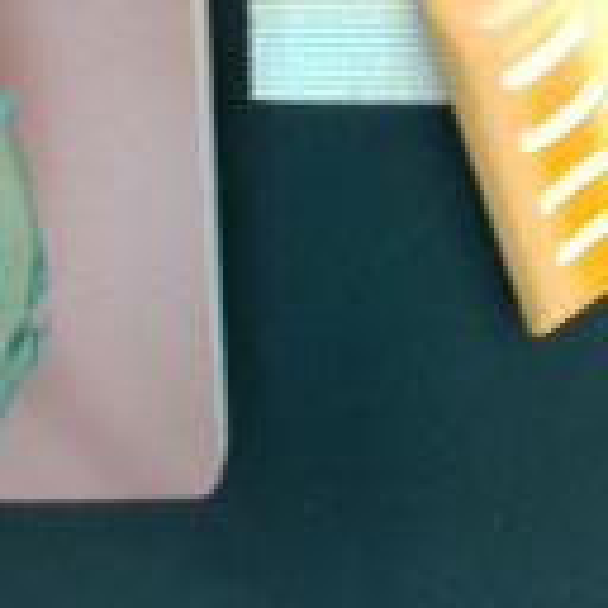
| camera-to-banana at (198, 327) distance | not visible |
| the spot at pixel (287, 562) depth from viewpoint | 23 cm |
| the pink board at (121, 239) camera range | 17 cm |
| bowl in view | N |
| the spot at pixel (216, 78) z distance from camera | 18 cm |
